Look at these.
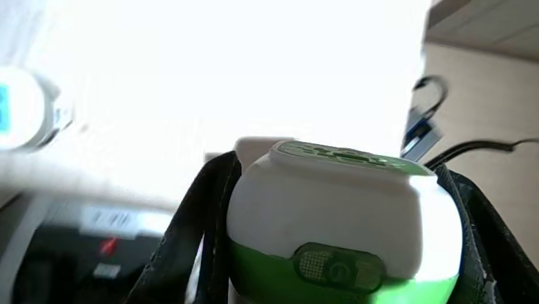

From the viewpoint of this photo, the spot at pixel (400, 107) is 35.6 cm away.
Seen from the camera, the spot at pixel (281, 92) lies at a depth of 35.3 cm.
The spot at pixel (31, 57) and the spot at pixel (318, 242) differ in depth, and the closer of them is the spot at pixel (318, 242).
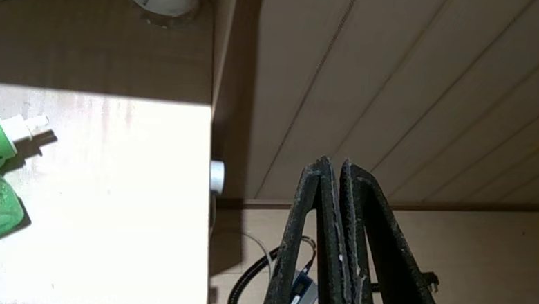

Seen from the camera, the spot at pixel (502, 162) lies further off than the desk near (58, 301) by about 79.3 cm.
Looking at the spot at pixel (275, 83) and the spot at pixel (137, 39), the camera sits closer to the spot at pixel (137, 39).
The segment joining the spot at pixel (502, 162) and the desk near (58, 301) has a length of 110.5 cm.
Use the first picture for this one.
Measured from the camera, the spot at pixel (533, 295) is 7.9 cm away.
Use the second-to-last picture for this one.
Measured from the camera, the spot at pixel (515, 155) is 123.1 cm away.
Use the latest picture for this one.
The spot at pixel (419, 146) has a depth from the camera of 101.1 cm.
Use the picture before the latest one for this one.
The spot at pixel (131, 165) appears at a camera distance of 35.0 cm.
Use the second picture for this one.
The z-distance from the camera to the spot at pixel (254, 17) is 32.2 cm.
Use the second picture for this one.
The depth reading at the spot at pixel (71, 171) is 38.2 cm.
